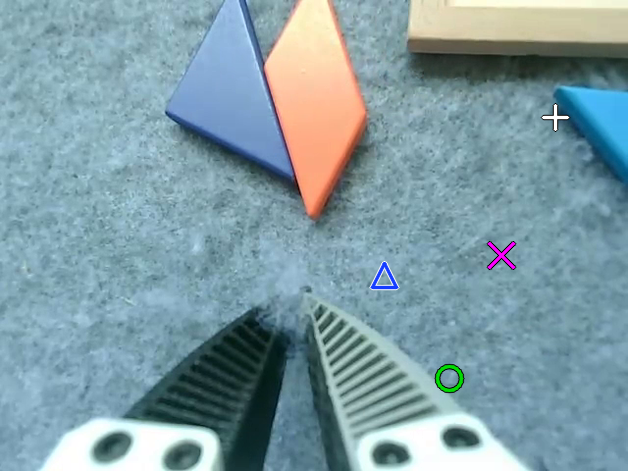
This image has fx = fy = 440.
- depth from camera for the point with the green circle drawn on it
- 130 mm
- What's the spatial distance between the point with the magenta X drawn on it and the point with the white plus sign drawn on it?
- 43 mm
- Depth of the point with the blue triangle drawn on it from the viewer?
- 135 mm
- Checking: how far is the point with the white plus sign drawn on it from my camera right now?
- 130 mm
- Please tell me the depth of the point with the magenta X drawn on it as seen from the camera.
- 130 mm
